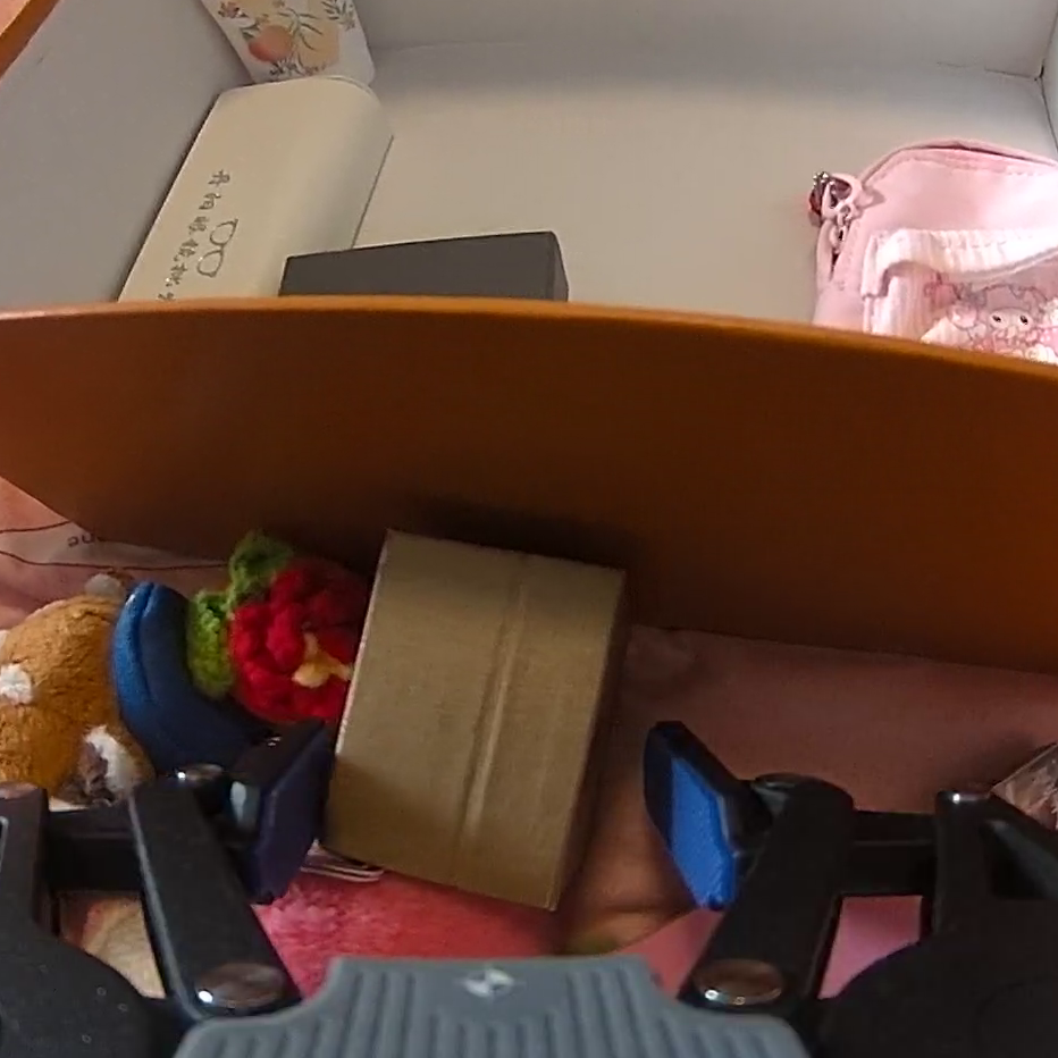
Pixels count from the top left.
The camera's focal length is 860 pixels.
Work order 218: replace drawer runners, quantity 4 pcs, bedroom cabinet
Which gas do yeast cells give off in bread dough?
carbon dioxide
Set the gripper width for the small brown cardboard box at pixel column 480, row 708: how wide is it?
42 mm.
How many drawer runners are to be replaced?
4 pcs
Say the depth of the pink pouch at pixel column 991, row 276.
161 mm.
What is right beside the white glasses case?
a dark grey box
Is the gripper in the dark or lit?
lit, though somewhat shaded
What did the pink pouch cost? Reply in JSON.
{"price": null, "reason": "can't tell from the photo"}
